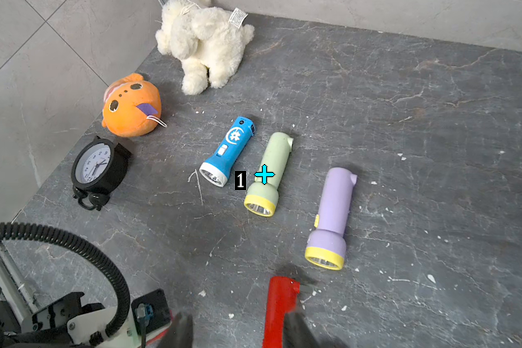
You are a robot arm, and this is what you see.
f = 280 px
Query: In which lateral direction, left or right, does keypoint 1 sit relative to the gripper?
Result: Right.
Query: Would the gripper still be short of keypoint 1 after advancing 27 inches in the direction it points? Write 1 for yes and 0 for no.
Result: 0
